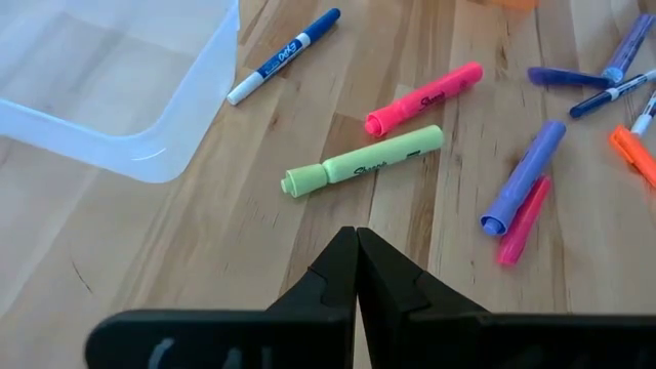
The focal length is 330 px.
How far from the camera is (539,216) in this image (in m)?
0.246

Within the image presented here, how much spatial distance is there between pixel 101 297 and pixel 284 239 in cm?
10.6

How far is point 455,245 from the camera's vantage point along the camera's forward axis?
22.7 centimetres

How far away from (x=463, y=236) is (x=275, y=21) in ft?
0.785

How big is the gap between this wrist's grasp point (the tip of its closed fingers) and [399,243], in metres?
0.119

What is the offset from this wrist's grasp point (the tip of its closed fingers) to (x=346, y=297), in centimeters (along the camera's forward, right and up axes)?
(-4.7, -0.7, -0.2)

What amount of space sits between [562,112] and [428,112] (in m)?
0.130

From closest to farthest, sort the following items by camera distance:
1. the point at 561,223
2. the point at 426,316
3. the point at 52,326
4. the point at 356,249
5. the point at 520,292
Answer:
the point at 426,316
the point at 356,249
the point at 52,326
the point at 520,292
the point at 561,223

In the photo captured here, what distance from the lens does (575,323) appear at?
3.5 cm

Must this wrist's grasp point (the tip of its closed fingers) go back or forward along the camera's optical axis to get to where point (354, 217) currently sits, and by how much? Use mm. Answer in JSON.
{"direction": "forward", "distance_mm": 115}

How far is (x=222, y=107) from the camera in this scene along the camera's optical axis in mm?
247

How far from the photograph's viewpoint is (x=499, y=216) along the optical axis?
224 millimetres

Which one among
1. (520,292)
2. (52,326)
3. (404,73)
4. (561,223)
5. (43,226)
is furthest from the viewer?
(404,73)

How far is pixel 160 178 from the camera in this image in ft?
0.686

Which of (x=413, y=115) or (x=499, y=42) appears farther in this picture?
(x=499, y=42)

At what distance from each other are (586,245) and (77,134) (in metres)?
0.332

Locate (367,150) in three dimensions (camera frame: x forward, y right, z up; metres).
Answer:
(0.232, 0.026, 0.026)

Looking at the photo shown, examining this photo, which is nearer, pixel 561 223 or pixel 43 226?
pixel 43 226

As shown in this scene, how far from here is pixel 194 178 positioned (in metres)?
0.221

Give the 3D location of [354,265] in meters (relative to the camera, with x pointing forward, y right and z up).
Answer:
(0.077, 0.006, -0.018)

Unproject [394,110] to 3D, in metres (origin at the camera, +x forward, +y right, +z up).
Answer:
(0.251, 0.048, 0.059)

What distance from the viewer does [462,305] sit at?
60 mm

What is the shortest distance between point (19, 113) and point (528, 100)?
1.175ft

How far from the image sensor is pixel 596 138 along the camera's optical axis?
0.946ft

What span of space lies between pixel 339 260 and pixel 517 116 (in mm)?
274

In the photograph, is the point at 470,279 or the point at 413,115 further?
the point at 413,115

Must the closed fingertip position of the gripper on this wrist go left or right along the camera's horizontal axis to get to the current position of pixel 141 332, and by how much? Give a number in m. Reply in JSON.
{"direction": "left", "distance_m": 0.030}
